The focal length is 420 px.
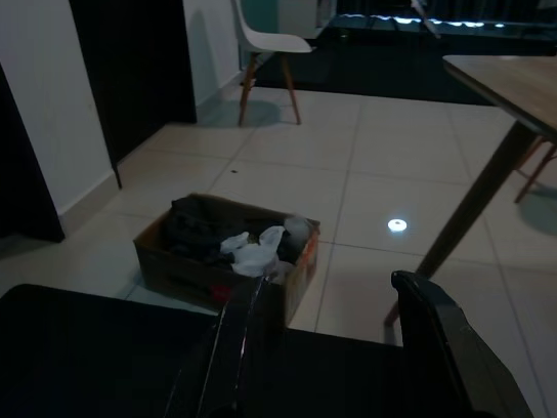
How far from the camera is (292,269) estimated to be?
1.031m

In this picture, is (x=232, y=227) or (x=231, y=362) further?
(x=232, y=227)

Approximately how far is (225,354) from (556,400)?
3.732ft

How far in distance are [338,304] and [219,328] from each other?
112.6cm

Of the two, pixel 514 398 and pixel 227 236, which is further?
pixel 227 236

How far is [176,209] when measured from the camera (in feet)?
4.030

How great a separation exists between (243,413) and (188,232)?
3.507 feet

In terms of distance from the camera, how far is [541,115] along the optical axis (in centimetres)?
49.2

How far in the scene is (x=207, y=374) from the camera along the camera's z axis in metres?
0.074

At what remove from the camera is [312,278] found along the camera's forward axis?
49.71 inches

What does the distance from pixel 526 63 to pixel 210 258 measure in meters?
0.778

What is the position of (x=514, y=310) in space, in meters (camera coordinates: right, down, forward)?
(0.667, 0.288, 1.150)

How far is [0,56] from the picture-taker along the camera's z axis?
1162mm

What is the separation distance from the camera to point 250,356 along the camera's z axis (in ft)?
0.258

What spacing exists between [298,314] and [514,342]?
0.567 m

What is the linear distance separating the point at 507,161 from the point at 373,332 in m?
0.567

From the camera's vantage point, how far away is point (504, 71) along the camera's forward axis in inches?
26.62

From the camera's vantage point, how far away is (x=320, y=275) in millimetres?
1274

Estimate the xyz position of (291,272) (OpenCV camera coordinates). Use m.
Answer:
(0.032, 0.155, 1.025)

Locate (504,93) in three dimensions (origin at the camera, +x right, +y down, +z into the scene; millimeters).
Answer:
(311, -159, 565)
